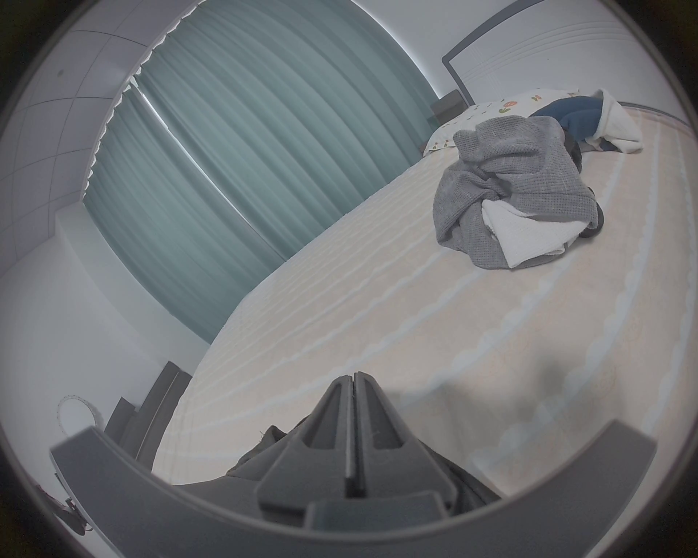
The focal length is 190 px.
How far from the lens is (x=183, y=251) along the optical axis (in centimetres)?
141.0

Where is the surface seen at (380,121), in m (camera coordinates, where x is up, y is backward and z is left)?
(1.086, -1.058, -0.220)

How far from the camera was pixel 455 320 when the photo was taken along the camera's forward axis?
0.590ft

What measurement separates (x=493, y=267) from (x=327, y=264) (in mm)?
460

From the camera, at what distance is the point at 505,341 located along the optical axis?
0.130 m

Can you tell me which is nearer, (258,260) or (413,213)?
(413,213)

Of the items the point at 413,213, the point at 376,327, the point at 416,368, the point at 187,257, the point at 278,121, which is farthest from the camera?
the point at 187,257

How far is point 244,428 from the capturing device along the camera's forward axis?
0.816ft

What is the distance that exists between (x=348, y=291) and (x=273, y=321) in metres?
0.286

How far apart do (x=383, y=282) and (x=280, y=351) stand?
25.9 centimetres

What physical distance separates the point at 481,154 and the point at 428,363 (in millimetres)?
254

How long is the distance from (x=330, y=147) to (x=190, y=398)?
1590mm

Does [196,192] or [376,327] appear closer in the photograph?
[376,327]

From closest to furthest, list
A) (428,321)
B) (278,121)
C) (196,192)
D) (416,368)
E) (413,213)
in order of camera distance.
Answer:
(416,368)
(428,321)
(413,213)
(278,121)
(196,192)

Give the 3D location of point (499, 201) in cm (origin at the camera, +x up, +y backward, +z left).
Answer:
(9.3, -17.6, -17.9)

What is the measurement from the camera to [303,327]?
0.385 m

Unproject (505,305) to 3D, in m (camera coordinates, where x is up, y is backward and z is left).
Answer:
(-0.025, -0.150, -0.153)

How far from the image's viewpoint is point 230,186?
1.206 m

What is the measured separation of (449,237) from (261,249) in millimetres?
1465

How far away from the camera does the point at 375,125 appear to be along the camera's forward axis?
3.505 ft

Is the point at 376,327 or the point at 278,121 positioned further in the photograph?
the point at 278,121

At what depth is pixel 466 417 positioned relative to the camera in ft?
0.362

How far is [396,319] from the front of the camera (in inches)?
9.35
